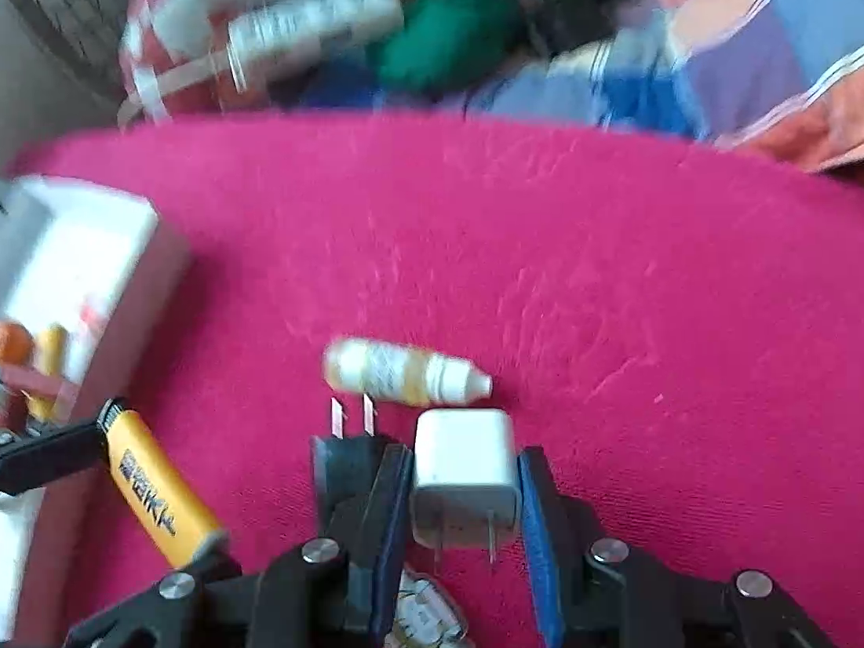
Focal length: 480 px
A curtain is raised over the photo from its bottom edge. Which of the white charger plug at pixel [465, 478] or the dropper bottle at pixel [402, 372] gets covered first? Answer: the white charger plug
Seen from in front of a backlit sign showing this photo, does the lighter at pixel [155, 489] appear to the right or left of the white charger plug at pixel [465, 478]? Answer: left
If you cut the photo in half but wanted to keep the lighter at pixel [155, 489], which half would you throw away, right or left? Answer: right
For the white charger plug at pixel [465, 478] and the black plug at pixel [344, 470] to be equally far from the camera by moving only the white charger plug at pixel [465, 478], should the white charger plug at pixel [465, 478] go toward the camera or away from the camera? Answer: away from the camera
